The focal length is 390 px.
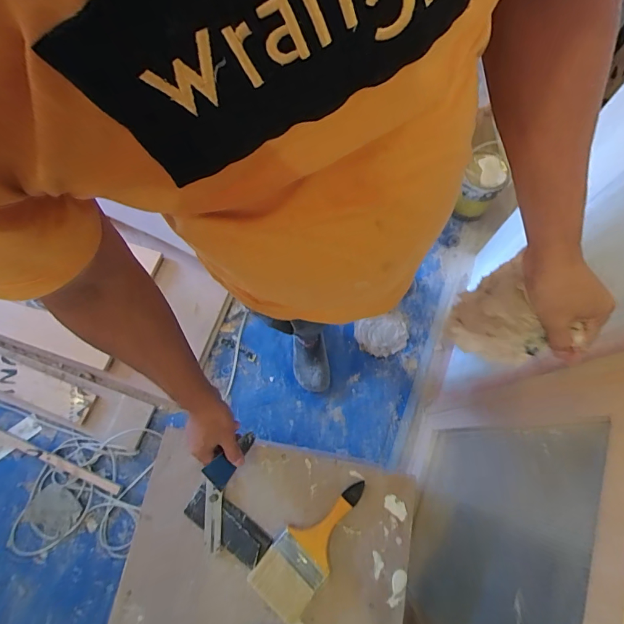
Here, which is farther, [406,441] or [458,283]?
[458,283]

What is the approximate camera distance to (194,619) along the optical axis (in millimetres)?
606

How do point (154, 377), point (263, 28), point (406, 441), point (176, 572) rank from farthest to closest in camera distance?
point (406, 441) → point (176, 572) → point (154, 377) → point (263, 28)

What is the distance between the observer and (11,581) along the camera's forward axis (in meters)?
1.216

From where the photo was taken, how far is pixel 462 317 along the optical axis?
1.647ft

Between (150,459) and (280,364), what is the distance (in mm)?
552

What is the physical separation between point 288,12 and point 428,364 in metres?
1.278

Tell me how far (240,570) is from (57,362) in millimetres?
1198

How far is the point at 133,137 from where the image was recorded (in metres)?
0.181

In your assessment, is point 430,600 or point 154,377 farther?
point 430,600

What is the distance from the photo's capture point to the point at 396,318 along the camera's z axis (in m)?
1.363

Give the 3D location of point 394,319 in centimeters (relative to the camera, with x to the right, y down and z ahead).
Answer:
(29.2, 2.5, 136.3)

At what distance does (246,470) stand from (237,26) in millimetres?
664

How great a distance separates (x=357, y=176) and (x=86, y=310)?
291 mm

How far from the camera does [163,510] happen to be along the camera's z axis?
66.0cm

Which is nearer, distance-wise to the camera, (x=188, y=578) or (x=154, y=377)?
(x=154, y=377)

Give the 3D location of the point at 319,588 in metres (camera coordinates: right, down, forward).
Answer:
(0.012, 0.446, 0.624)

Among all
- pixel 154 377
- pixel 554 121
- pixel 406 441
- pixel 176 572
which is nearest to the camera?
pixel 554 121

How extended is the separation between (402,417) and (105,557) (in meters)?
1.059

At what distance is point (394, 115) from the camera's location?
207mm

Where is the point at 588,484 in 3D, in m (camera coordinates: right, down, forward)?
(0.341, 0.213, 0.478)

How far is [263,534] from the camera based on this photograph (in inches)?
25.10

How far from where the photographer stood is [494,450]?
3.637 feet
